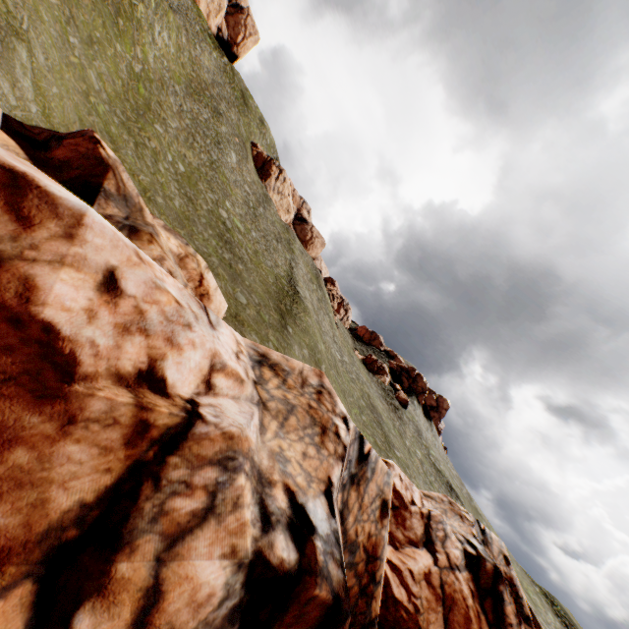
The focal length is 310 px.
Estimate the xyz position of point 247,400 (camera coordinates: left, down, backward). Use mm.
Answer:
(1325, 1692, -6188)

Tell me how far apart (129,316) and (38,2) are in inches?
902

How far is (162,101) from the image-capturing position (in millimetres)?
31266

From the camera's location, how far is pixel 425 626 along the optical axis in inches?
476

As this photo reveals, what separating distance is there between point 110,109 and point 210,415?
1021 inches

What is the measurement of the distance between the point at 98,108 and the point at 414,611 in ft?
102

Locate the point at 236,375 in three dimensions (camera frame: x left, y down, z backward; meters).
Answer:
(1.46, 1.15, -5.88)

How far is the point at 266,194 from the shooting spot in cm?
5797

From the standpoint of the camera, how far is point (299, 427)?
6.84 m

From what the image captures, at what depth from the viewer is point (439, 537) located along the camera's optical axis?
50.9 ft

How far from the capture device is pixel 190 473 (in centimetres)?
421

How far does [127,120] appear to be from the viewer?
23.3m

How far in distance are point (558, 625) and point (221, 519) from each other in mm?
77050

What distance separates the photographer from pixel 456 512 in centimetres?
1861

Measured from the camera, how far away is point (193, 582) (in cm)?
379

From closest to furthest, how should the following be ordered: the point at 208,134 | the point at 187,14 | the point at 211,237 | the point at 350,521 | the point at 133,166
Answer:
the point at 350,521, the point at 133,166, the point at 211,237, the point at 208,134, the point at 187,14

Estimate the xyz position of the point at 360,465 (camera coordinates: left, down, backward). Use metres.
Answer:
(-1.26, 4.16, -8.67)

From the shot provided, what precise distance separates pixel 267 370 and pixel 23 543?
4.92 metres

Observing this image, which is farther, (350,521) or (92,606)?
(350,521)

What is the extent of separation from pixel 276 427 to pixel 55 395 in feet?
12.8

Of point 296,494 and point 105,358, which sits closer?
point 105,358

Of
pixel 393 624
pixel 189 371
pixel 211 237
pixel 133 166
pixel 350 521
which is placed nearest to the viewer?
pixel 189 371

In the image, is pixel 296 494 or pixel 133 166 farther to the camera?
pixel 133 166
